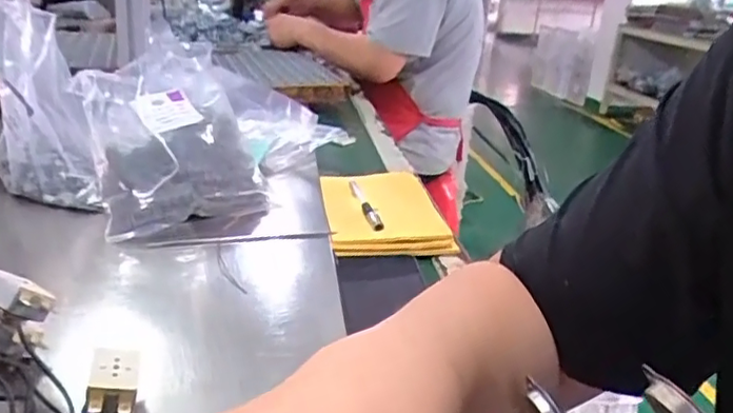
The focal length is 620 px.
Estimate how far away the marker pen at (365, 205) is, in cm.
71.5
